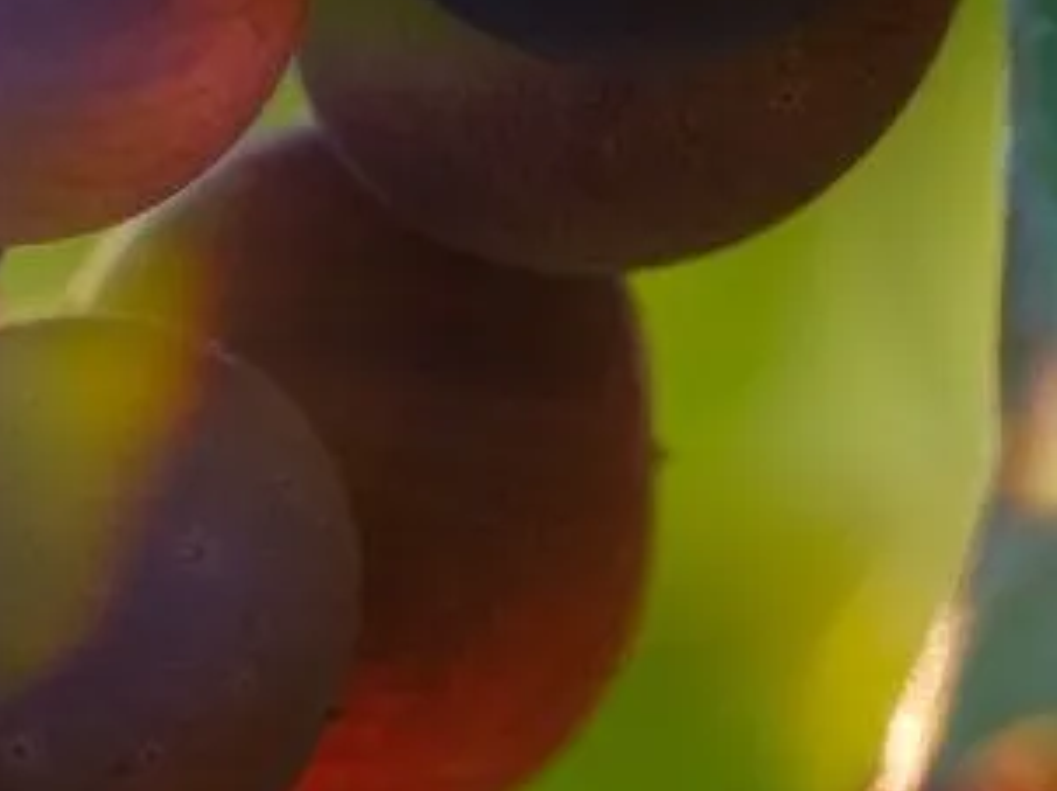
What's the depth to the grape located at 428,477? Report lengths in inches. Reply in plain English.
Answer: About 6.7 in.
